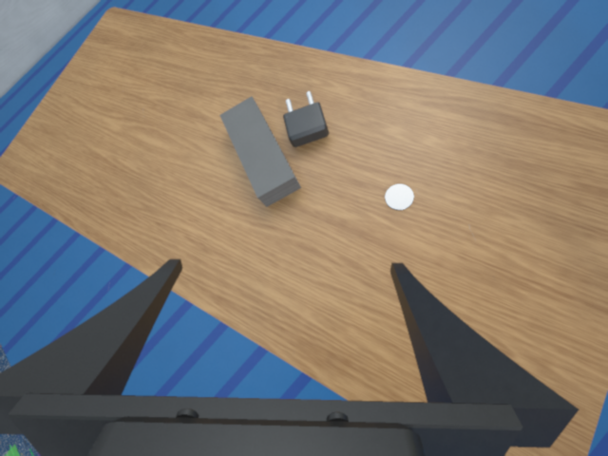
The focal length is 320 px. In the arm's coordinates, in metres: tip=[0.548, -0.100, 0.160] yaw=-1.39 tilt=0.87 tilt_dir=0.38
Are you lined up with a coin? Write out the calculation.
Coin: at (399, 197)
Where the gripper would land if lowered straight down: (326, 291)
Error right in the picture ≈ 0.055 m
Error up in the picture ≈ 0.068 m
Picture right, in the arm's axes = (cos(yaw), sin(yaw)) = (cos(-1.39), sin(-1.39)) = (0.180, -0.984)
Picture up, in the arm's axes = (-sin(yaw), cos(yaw)) = (0.984, 0.180)
Move = error right × picture right + error up × picture up = 0.055 × (0.180, -0.984) + 0.068 × (0.984, 0.180) = (0.077, -0.042) m
Goal = tip + move = (0.548, -0.100) + (0.077, -0.042) = (0.625, -0.142) m
Distance to move = √(0.077² + (-0.042)²) = 0.088 m
Lined up (within 0.02 m)? 0.088 ≥ 0.02, so no
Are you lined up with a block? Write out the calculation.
Block: at (259, 152)
Where the gripper would land if lowered straight down: (326, 291)
Error right in the picture ≈ -0.050 m
Error up in the picture ≈ 0.109 m
Picture right, in the arm's axes = (cos(yaw), sin(yaw)) = (cos(-1.39), sin(-1.39)) = (0.180, -0.984)
Picture up, in the arm's axes = (-sin(yaw), cos(yaw)) = (0.984, 0.180)
Move = error right × picture right + error up × picture up = -0.050 × (0.180, -0.984) + 0.109 × (0.984, 0.180) = (0.098, 0.069) m
Goal = tip + move = (0.548, -0.100) + (0.098, 0.069) = (0.646, -0.031) m
Distance to move = √(0.098² + 0.069²) = 0.120 m
Lined up (within 0.02 m)? 0.120 ≥ 0.02, so no
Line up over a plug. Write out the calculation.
Plug: at (305, 123)
Where the gripper would land if lowered straight down: (326, 291)
Error right in the picture ≈ -0.014 m
Error up in the picture ≈ 0.134 m
Picture right, in the arm's axes = (cos(yaw), sin(yaw)) = (cos(-1.39), sin(-1.39)) = (0.180, -0.984)
Picture up, in the arm's axes = (-sin(yaw), cos(yaw)) = (0.984, 0.180)
Move = error right × picture right + error up × picture up = -0.014 × (0.180, -0.984) + 0.134 × (0.984, 0.180) = (0.129, 0.038) m
Goal = tip + move = (0.548, -0.100) + (0.129, 0.038) = (0.677, -0.062) m
Distance to move = √(0.129² + 0.038²) = 0.134 m
Already lined up (within 0.02 m)? 0.134 ≥ 0.02, so no
